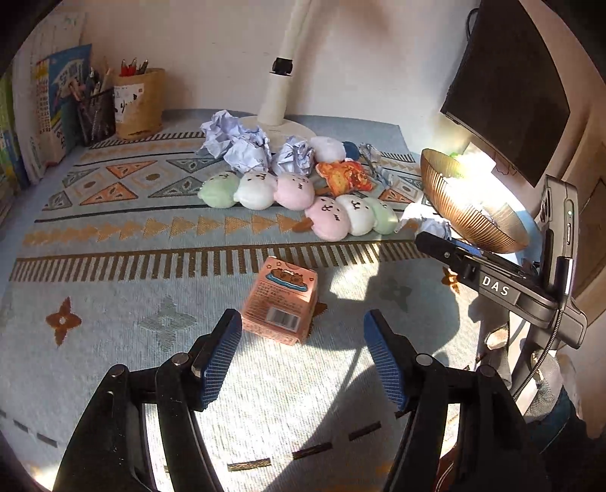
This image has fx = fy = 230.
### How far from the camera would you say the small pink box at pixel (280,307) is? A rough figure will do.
approximately 15 cm

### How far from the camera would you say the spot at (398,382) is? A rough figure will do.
approximately 7 cm

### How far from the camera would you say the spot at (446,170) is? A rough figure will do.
approximately 41 cm

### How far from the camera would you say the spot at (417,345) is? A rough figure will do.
approximately 17 cm

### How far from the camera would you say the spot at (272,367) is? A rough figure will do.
approximately 14 cm

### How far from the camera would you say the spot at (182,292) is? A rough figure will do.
approximately 16 cm

